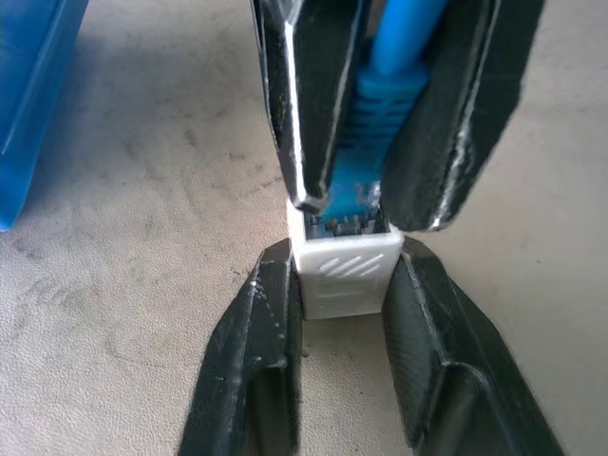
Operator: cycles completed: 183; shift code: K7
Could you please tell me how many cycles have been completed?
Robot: 183 cycles have been completed.
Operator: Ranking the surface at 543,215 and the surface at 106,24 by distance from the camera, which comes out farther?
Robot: surface at 106,24
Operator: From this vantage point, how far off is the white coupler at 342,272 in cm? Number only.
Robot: 8.5
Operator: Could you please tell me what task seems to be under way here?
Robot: It looks like the end of a blue cable is being inserted into or removed from a small white part.
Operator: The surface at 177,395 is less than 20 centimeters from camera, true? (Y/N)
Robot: Y
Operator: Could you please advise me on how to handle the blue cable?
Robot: Hold it gently near its end and avoid bending it sharply or pulling hard on it.
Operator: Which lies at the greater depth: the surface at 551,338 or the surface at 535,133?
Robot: surface at 535,133
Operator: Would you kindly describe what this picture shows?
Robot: Dark gripper fingers hold a blue cable end at a small white block-like part, which sits between two other dark jaws above a scuffed, light grey surface, with a blue plastic object at the left edge.
